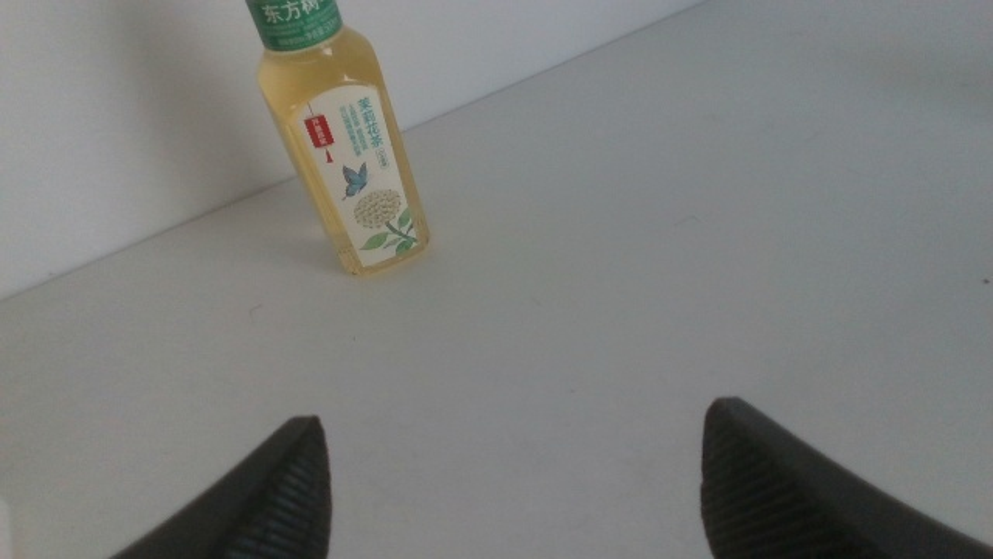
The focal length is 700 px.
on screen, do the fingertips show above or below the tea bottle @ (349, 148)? Below
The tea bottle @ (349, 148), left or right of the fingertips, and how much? Left: 8.3 centimetres
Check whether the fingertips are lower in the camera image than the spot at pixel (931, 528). No
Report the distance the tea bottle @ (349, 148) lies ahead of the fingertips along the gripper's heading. 28.1 centimetres
